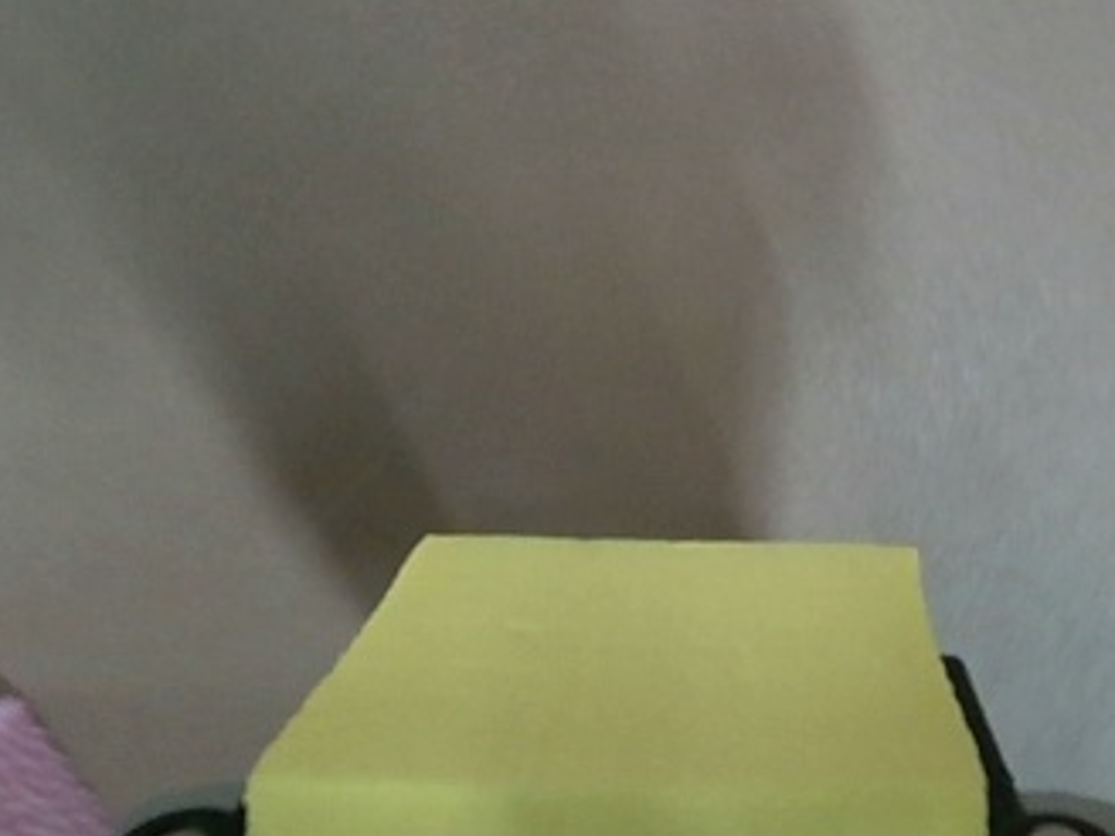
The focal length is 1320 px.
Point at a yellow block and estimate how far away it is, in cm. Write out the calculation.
Pixel: (627, 803)
Edge pixels: (249, 802), (984, 802)
Size in the image = 984 - 249 = 735 px
Actual size: about 6.3 cm
Distance = focal length * actual size / size in the image = 1320 * 6.3 / 735 = 11.3 cm
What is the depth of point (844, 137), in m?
0.193
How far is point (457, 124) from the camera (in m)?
0.189
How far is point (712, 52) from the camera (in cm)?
18.8
